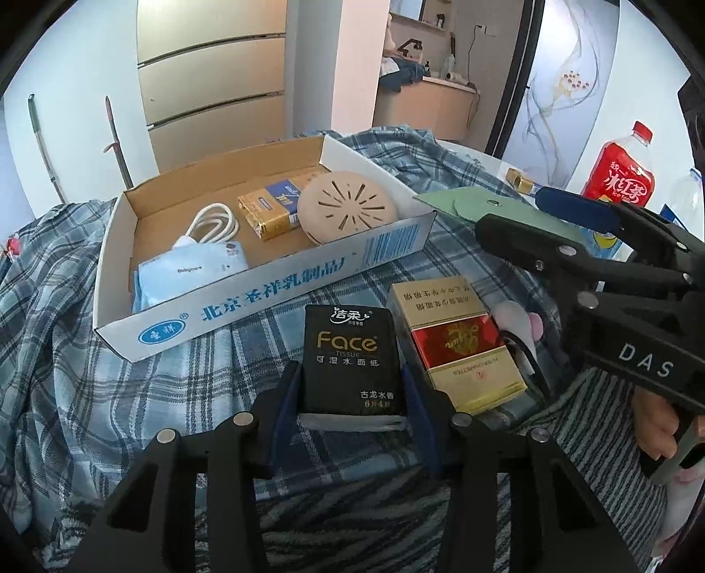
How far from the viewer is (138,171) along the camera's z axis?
967 mm

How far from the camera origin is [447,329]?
0.473ft

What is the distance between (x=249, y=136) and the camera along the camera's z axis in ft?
2.753

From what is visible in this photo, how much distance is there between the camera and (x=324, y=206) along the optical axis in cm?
19.4

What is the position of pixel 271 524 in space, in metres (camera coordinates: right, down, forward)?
(-0.033, 0.093, 0.078)

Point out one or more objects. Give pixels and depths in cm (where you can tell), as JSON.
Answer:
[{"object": "red-gold box", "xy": [458, 347], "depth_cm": 13.7}, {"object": "round beige disc", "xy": [347, 206], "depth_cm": 20.3}, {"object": "blue wipes pack", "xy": [190, 269], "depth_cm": 13.6}, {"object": "gold pack", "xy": [269, 211], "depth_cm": 20.4}, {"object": "tray", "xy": [264, 287], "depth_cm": 14.8}, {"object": "white cable", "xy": [211, 225]}]

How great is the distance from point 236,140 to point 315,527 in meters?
1.089

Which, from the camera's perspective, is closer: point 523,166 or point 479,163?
point 479,163

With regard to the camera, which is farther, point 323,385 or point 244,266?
point 244,266

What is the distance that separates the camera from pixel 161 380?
0.408 feet

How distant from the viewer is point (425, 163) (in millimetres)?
297

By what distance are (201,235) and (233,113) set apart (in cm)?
86.5

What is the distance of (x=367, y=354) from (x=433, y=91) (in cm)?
159.4

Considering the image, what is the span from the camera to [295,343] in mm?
157

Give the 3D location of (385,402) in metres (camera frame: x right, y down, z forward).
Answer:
(0.014, 0.044, 0.106)

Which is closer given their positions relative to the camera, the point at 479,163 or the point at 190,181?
the point at 190,181

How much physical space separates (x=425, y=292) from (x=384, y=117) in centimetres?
142.6

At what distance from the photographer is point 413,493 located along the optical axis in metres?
0.092
